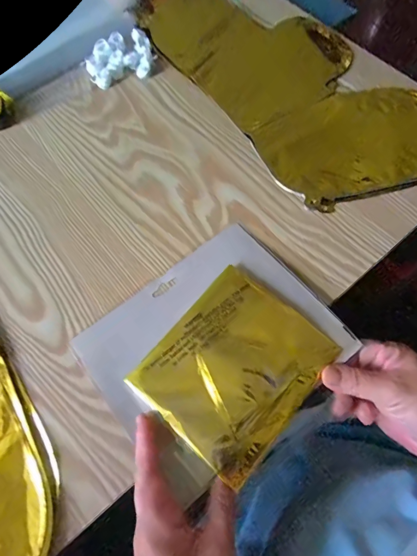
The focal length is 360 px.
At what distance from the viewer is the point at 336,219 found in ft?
1.190

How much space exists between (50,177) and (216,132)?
0.630 ft

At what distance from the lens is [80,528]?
0.863 feet

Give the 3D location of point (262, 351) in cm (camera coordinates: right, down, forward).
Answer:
(4.5, 6.1, 29.8)

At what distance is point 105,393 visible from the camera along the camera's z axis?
297 millimetres

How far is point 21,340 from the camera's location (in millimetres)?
319

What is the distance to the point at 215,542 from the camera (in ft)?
0.771

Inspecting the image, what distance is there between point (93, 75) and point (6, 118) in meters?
0.118

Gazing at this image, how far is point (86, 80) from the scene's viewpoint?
0.448 meters

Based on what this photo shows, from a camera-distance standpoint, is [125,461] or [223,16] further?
[223,16]

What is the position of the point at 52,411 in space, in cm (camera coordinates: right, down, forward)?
(-12.9, 11.0, 29.6)

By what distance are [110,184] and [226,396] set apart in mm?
253

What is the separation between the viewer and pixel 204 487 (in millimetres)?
254

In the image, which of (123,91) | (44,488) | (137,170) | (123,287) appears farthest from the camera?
(123,91)

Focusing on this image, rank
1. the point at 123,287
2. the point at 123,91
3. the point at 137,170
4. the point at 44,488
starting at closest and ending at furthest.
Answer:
1. the point at 44,488
2. the point at 123,287
3. the point at 137,170
4. the point at 123,91

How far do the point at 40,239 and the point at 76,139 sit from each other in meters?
0.135

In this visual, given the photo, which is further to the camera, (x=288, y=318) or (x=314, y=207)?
(x=314, y=207)

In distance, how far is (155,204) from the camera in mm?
375

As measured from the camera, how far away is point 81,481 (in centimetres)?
27.4

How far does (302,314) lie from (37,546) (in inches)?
10.35

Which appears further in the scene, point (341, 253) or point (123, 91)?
point (123, 91)

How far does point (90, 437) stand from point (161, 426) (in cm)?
6.2

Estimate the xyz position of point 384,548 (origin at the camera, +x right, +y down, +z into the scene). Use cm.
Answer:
(12.3, 18.9, 25.0)
